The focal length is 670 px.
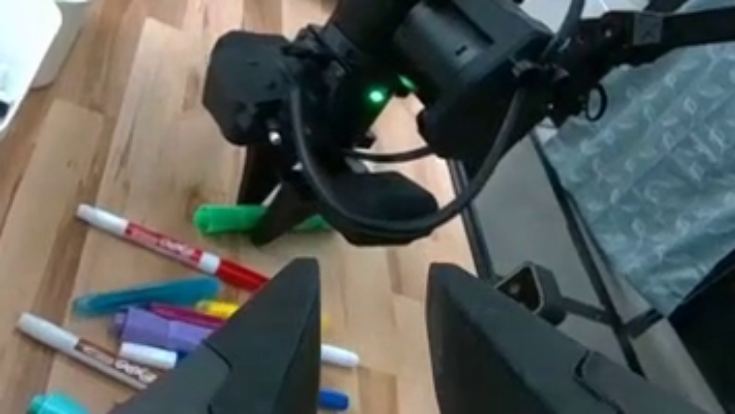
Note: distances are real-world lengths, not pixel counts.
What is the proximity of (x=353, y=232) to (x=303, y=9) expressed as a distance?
42.2 centimetres

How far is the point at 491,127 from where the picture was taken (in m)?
0.334

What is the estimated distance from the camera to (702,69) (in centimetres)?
238.0

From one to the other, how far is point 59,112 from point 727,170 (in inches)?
90.46

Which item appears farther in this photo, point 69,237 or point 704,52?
point 704,52

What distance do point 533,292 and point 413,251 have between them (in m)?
0.098

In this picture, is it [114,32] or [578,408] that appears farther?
[114,32]

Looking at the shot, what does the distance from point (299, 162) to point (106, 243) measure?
0.126 m

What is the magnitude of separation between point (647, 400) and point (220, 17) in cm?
61.2

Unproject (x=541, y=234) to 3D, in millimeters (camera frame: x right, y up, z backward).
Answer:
(646, -102, -2569)

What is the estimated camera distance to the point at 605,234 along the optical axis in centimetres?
264.0

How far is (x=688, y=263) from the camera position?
92.41 inches

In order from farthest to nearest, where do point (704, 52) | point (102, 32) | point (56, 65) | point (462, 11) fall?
point (704, 52)
point (102, 32)
point (56, 65)
point (462, 11)

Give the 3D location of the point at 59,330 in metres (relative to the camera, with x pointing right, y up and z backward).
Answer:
(-0.157, -0.062, -0.332)

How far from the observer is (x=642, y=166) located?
8.321 feet

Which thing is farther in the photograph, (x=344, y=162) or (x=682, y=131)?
(x=682, y=131)

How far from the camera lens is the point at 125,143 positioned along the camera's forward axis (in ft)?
1.470

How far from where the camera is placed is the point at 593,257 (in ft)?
8.644

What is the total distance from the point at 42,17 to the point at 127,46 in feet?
0.482

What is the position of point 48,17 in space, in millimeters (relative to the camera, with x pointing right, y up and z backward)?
(-184, 109, -369)

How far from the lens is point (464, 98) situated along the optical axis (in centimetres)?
31.3

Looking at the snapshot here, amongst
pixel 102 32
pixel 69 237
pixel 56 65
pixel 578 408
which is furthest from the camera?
pixel 102 32

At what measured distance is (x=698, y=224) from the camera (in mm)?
2325
